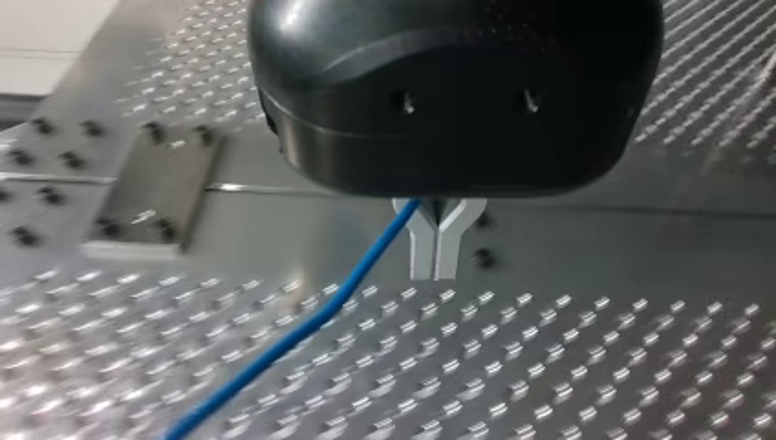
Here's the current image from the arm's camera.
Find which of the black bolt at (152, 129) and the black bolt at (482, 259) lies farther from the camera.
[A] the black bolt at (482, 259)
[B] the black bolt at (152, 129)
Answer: B
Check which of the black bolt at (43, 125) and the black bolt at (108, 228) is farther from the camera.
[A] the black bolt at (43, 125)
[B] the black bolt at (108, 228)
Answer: A
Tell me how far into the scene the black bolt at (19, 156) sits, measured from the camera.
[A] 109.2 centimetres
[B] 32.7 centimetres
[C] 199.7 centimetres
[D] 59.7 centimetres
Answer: B
